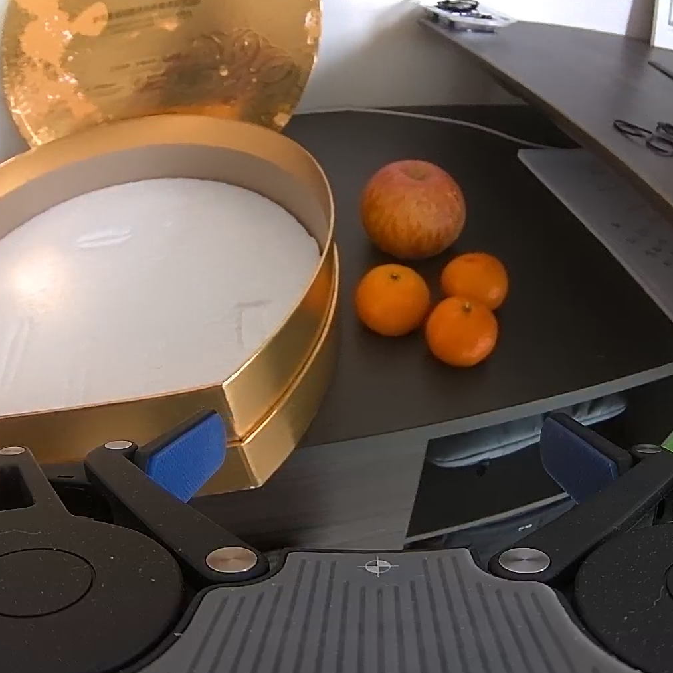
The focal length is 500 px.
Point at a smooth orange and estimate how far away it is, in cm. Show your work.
Pixel: (392, 297)
Opposite edges: (359, 283), (424, 316)
Size in the image = √((424 - 359)² + (316 - 283)²) = 73 px
Real size ≈ 4.7 cm
Depth = focal length × real size / size in the image = 500 × 4.7 / 73 = 32.2 cm
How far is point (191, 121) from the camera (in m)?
0.400
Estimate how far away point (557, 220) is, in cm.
44.2
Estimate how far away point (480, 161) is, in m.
0.520
